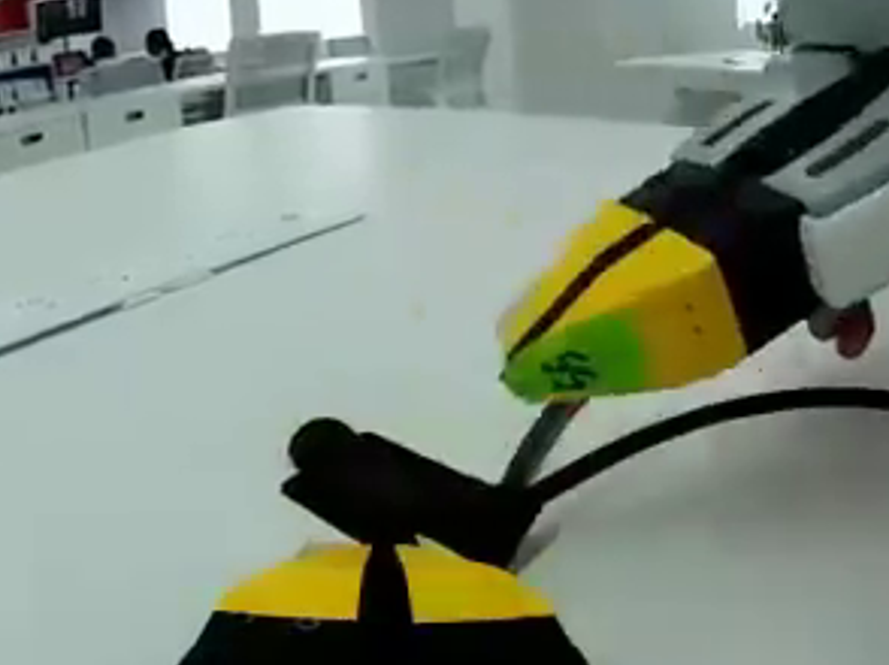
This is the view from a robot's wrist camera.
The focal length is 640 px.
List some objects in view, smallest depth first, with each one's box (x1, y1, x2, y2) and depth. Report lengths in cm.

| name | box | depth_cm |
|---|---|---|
| white cabinet | [85, 88, 181, 148] | 210.9 |
| office chair | [227, 30, 321, 118] | 244.8 |
| white cabinet | [321, 57, 390, 106] | 297.1 |

